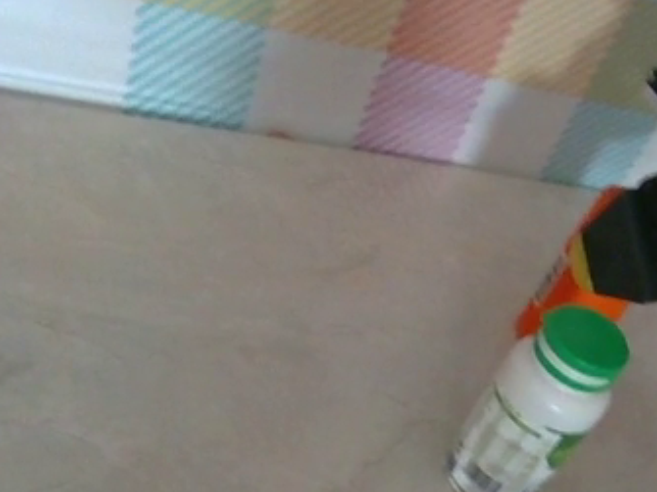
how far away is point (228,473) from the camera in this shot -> Roughly 13.7 inches from the viewpoint.
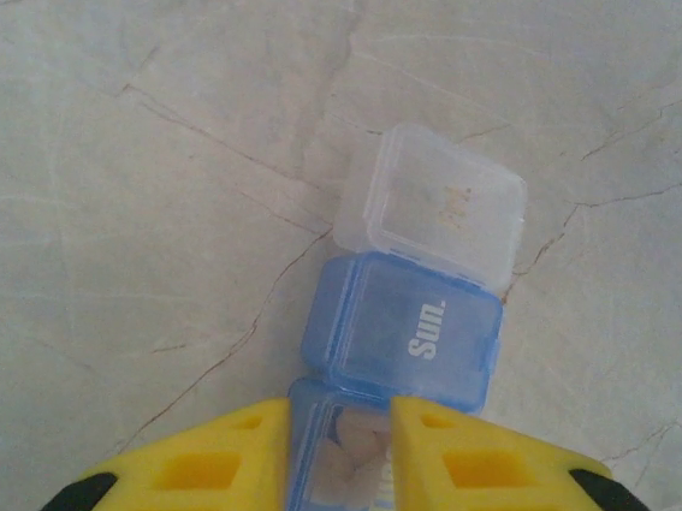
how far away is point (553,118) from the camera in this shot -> Roughly 6.0 inches from the viewpoint.
